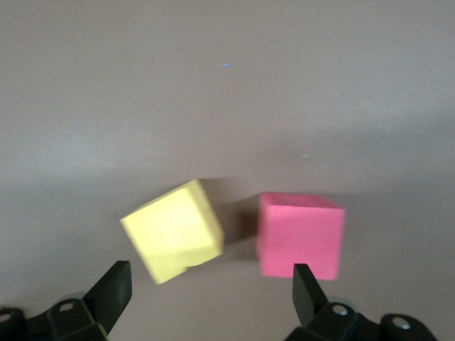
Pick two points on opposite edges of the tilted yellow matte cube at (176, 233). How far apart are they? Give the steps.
True size: about 6.3 cm
Endpoints: (158, 198), (193, 266)
Size in the image = sqrt((193 - 158)^2 + (266 - 198)^2) = 76 px
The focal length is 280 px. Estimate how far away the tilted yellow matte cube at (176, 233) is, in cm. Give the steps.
Distance = focal length * true size / size in the image = 280 * 6.3 / 76 = 23.2 cm
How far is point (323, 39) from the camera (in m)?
0.260
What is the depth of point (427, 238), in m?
0.275
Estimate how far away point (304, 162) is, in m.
0.272
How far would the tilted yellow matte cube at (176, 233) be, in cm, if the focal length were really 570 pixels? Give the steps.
Distance = focal length * true size / size in the image = 570 * 6.3 / 76 = 47.2 cm
